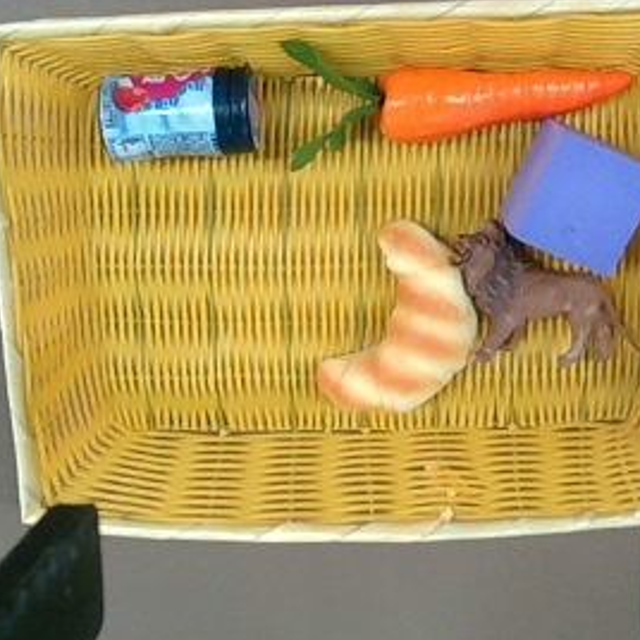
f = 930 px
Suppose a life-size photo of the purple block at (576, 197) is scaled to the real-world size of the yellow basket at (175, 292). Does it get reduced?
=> No.
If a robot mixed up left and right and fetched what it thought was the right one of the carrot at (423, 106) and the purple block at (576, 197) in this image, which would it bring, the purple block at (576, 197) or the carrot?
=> The carrot.
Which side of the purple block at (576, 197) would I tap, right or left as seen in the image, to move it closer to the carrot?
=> Right.
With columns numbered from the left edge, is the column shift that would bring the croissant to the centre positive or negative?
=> Negative.
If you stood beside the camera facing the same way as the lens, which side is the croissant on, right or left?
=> Right.
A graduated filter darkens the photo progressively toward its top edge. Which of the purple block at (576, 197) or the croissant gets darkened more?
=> The purple block.
